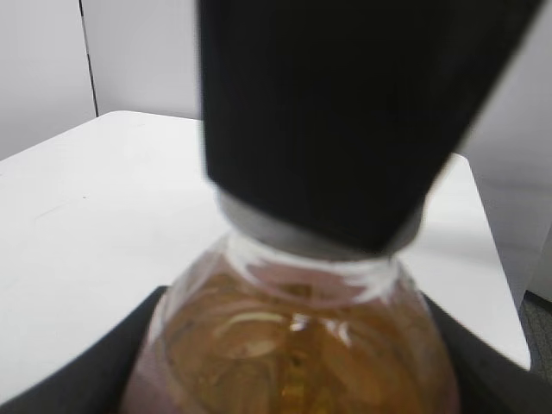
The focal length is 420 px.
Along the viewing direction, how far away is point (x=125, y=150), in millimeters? ~608 mm
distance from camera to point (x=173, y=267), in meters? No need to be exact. ~0.37 m
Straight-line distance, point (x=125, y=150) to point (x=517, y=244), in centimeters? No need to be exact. ~65 cm
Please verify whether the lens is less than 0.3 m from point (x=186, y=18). nope
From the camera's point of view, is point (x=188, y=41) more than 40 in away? nope
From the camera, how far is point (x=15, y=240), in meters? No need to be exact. ~0.39 m
